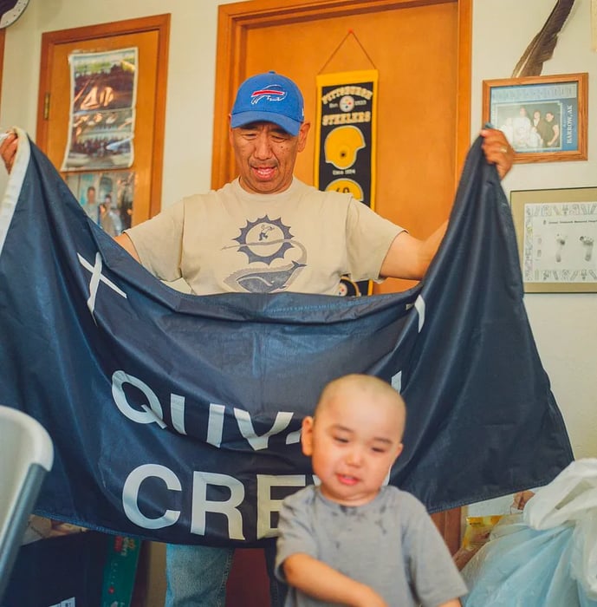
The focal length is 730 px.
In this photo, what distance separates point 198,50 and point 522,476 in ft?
6.65

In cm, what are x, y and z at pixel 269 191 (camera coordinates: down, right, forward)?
(-30, -8, 193)

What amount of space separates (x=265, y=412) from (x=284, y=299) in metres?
0.26

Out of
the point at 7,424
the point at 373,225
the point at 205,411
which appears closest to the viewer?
the point at 7,424

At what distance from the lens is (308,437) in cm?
120

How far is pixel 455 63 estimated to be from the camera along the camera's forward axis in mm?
2551

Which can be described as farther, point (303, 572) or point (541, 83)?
point (541, 83)

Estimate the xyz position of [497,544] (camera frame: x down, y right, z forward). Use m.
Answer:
(0.58, 0.48, 1.76)

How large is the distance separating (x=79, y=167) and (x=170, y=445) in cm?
169

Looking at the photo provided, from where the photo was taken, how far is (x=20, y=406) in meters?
1.51

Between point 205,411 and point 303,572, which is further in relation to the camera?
point 205,411

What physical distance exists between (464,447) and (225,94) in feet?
5.68

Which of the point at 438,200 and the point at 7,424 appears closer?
the point at 7,424

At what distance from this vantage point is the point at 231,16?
2768mm

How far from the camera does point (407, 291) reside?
1601mm

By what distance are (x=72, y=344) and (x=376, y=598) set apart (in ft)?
2.76

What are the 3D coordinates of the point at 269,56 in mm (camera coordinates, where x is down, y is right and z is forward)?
(-949, -113, 2795)

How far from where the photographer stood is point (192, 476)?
1.58 m

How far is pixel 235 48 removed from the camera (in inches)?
109

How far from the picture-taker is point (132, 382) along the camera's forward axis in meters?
1.58

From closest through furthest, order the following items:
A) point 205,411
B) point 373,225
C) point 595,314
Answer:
point 205,411, point 373,225, point 595,314

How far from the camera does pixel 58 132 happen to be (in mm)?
2979

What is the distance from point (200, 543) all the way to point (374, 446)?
0.63m
